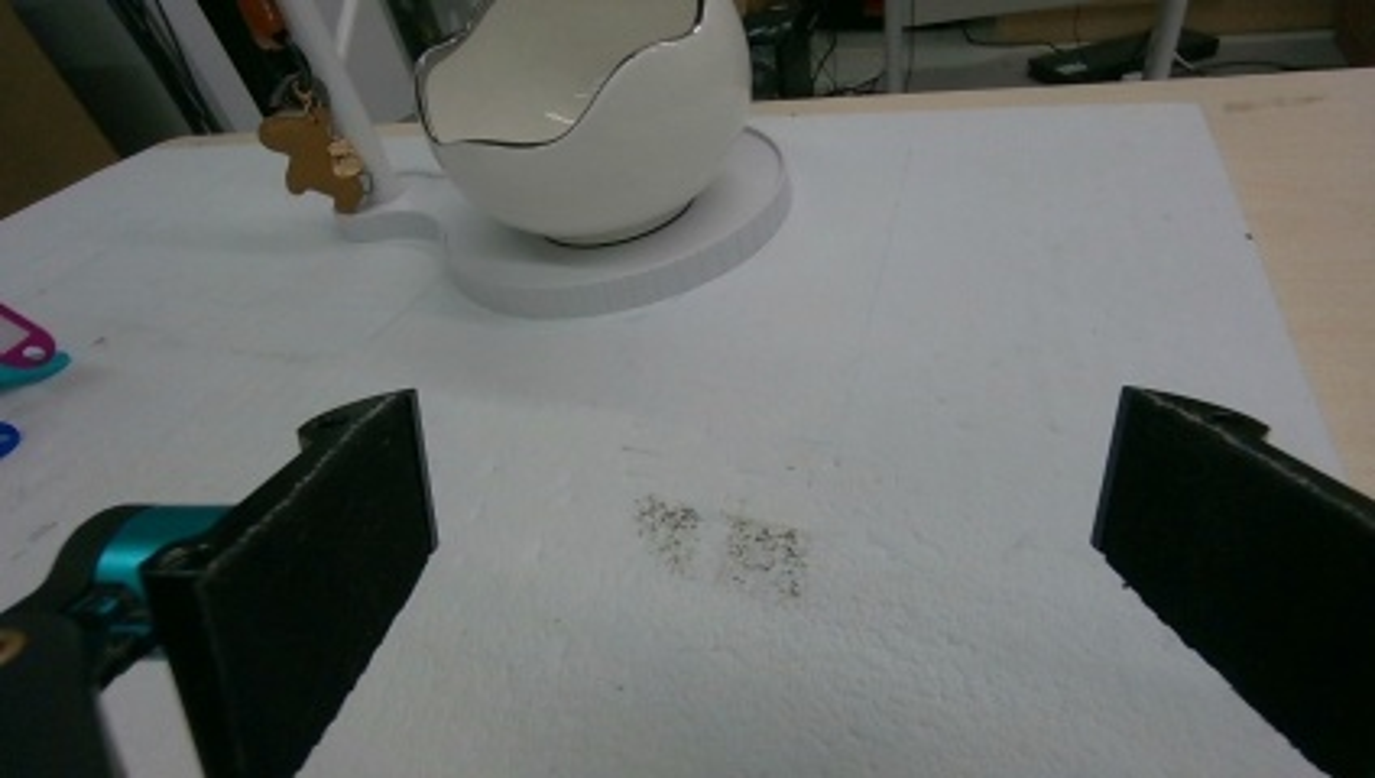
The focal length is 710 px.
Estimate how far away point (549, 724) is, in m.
0.159
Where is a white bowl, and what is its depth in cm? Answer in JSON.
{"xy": [598, 128], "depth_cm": 24.0}
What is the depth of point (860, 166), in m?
0.342
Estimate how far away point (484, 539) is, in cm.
20.5
